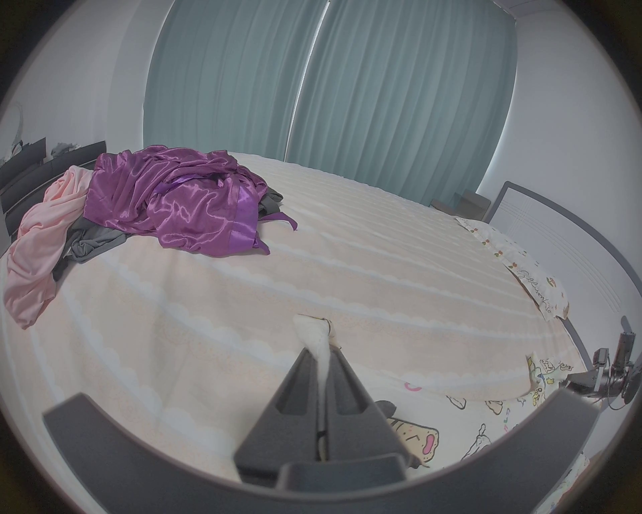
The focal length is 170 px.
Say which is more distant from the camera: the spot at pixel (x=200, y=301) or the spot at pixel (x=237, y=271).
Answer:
the spot at pixel (x=237, y=271)
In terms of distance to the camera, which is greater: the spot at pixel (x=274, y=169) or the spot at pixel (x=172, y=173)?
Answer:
the spot at pixel (x=274, y=169)
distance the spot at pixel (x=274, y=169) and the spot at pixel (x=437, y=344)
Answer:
819 mm
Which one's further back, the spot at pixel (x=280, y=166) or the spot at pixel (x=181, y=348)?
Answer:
the spot at pixel (x=280, y=166)
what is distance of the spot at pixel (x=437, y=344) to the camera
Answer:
169 mm
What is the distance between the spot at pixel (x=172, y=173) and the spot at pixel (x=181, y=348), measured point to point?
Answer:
229 mm
